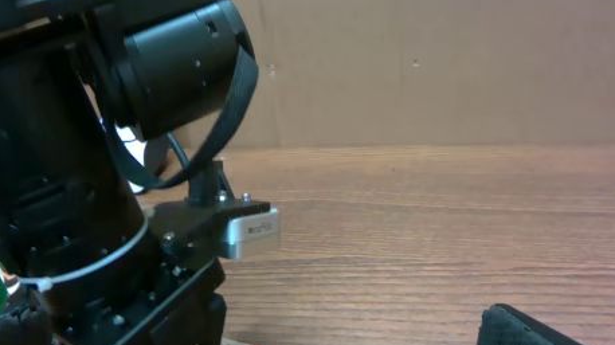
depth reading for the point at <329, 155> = 0.615 meters
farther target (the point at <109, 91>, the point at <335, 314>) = the point at <335, 314>
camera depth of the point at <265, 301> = 0.364 meters
